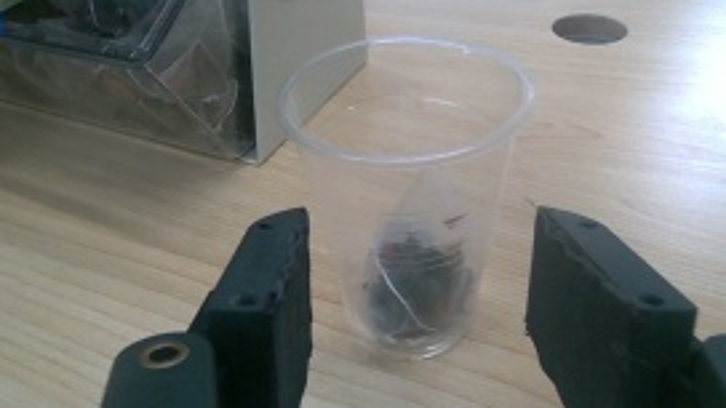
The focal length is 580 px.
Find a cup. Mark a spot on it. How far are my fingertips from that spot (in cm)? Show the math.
Where the fingertips would meet: at (418, 254), depth ≈ 11.2 cm
Cup: at (404, 134), depth ≈ 19.9 cm
Ahead = object depth − fingertip depth = 19.9 − 11.2 = 8.7 cm
Right of the fingertips ≈ 0.2 cm
Down from the fingertips ≈ -3.6 cm
Straight-line distance = √(ahead² + right² + down²) = √(8.7² + 0.2² + (-3.6)²) = 9.4 cm
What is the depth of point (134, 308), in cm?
23.2
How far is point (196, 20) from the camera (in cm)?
24.2
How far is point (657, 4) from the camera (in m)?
0.422
